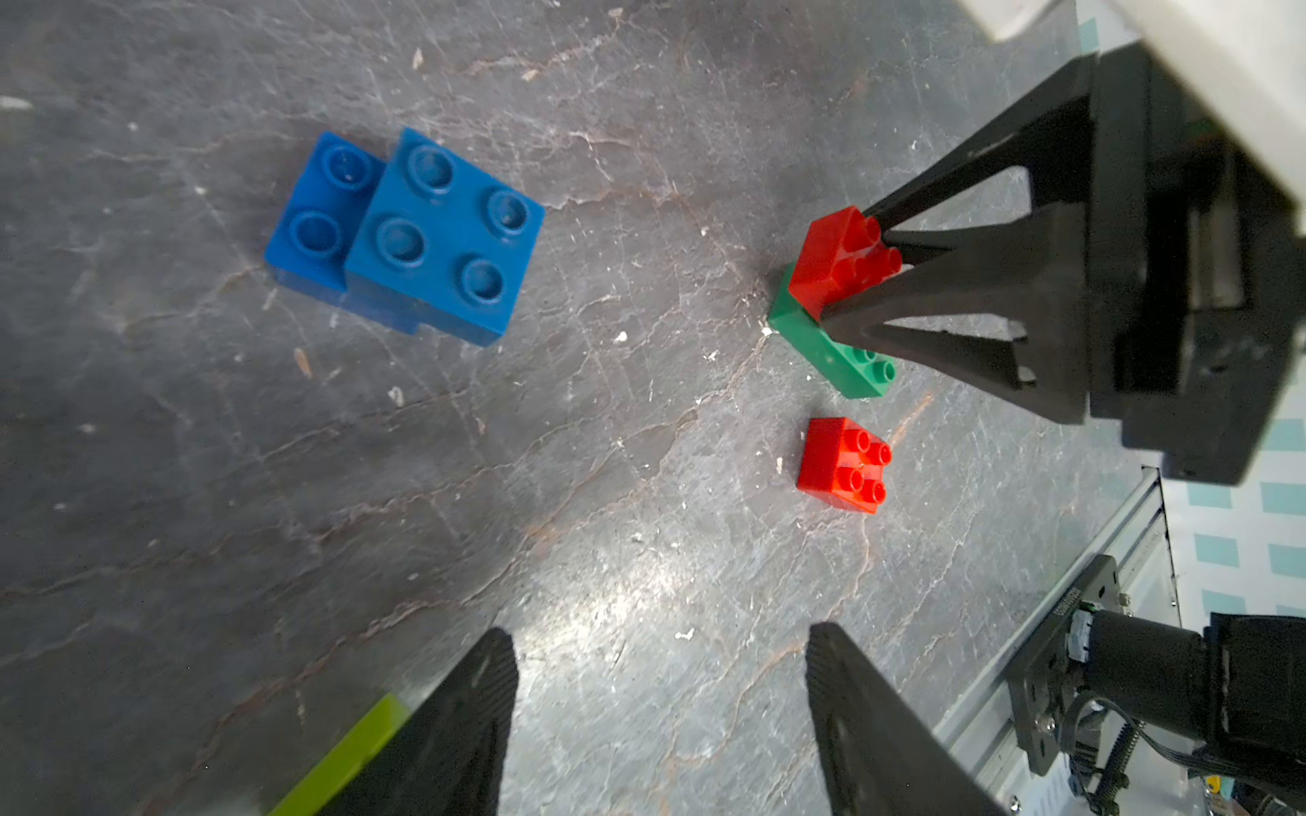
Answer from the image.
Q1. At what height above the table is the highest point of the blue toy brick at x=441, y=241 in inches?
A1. 1.7

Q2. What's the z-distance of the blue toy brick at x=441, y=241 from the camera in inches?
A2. 3.8

